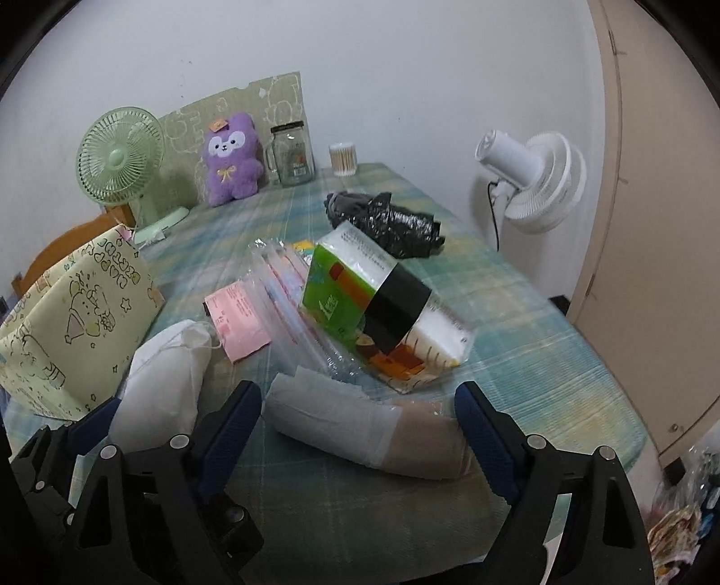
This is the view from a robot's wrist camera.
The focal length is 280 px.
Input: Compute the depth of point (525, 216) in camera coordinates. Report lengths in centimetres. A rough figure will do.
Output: 53 cm.
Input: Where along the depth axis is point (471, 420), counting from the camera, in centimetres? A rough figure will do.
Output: 9 cm.
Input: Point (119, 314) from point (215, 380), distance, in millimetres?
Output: 115 mm.
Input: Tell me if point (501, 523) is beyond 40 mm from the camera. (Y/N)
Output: Y.
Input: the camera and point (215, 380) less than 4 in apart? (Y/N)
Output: N.
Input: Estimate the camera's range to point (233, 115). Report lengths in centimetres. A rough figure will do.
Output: 49 cm.
